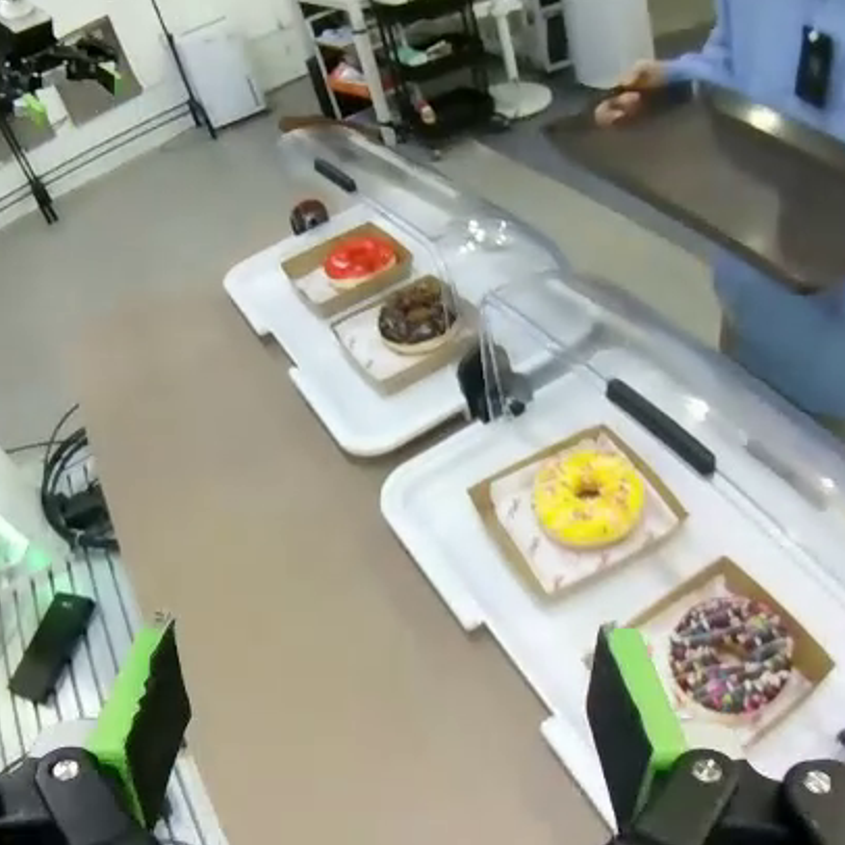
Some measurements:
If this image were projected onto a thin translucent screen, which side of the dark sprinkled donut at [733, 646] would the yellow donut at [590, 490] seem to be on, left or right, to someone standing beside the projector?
left
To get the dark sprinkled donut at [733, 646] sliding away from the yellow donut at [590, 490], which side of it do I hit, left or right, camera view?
left
